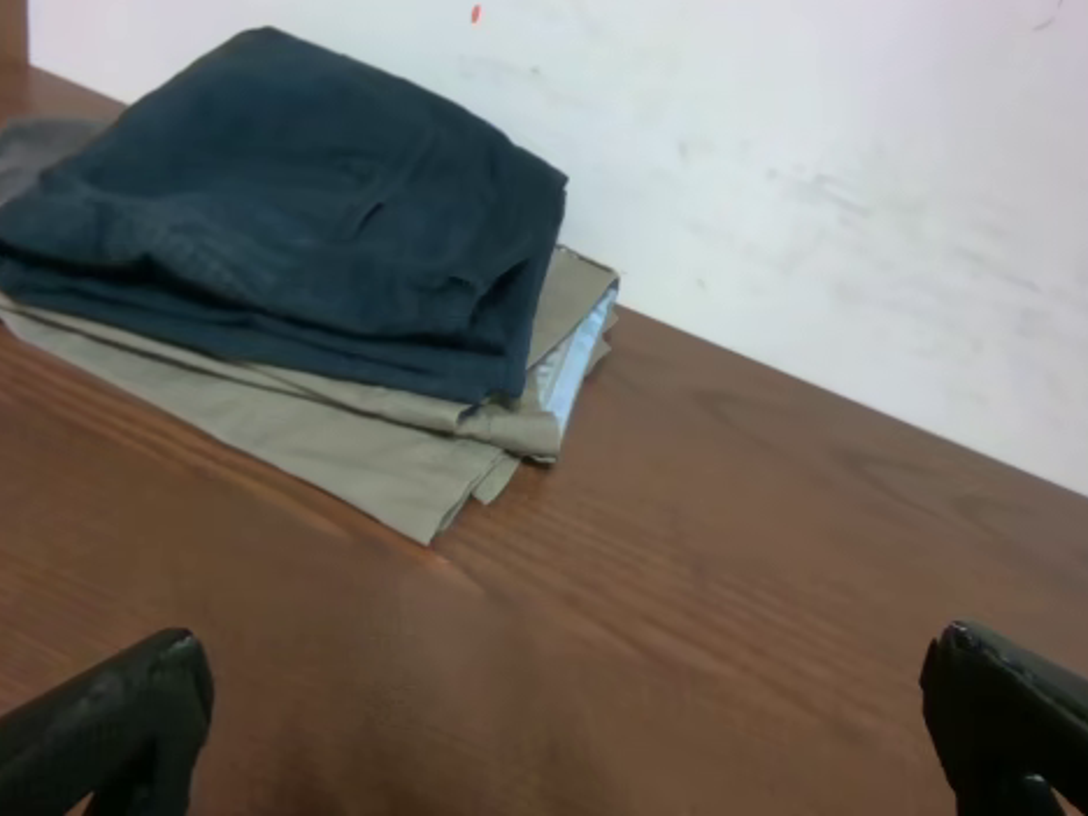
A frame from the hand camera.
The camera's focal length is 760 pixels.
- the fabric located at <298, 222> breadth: 25cm
